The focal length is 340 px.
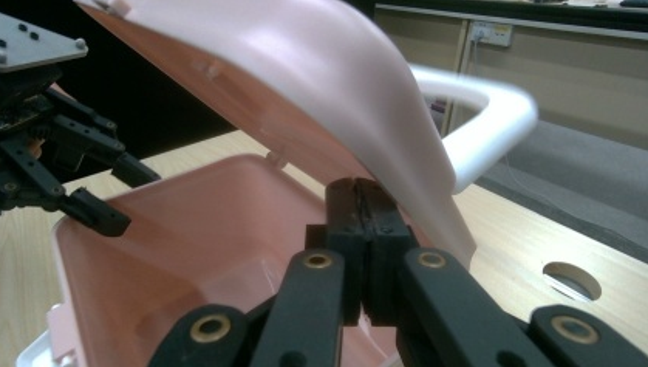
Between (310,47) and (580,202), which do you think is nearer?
(310,47)

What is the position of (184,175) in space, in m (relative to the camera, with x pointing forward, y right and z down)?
(0.276, -0.115, -0.006)

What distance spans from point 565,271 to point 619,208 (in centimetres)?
139.3

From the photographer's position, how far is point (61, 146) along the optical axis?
254 mm

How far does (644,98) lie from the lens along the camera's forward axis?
109.3 centimetres

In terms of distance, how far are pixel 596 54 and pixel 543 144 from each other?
30.18 inches

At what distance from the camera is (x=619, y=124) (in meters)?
1.17

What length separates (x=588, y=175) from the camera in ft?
5.16

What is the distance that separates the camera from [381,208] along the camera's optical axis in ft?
0.30

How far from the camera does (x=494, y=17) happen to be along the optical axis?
1.29 meters

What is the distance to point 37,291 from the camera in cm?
33.2

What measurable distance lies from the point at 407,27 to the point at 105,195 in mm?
1563

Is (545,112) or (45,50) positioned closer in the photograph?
(45,50)

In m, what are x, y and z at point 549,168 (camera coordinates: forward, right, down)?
(1.629, 1.098, -0.075)

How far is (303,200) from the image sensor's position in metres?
0.28

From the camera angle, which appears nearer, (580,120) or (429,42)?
(580,120)

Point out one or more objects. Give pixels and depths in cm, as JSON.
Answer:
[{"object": "lid", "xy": [305, 90], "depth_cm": 7.7}]

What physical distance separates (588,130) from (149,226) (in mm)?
1518
